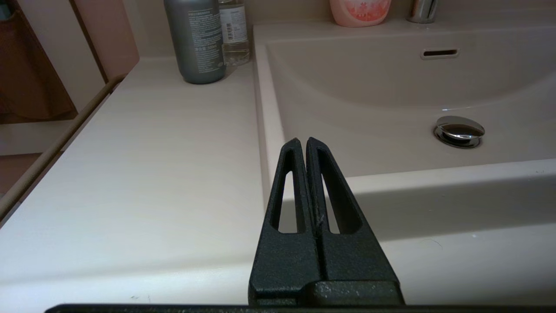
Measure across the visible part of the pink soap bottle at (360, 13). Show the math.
Real size ≈ 9.3 cm
Opposite edges: (332, 13), (387, 13)
Apparent size = 387 − 332 = 55 px
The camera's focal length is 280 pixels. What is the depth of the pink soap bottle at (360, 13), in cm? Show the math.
Depth = focal length × real size ÷ apparent size = 280 × 9.3 ÷ 55 = 47.3 cm
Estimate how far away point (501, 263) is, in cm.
20.0
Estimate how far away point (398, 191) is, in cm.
18.8
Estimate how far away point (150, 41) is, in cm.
51.7
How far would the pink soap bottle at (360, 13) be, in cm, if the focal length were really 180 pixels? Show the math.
Depth = focal length × real size ÷ apparent size = 180 × 9.3 ÷ 55 = 30.4 cm
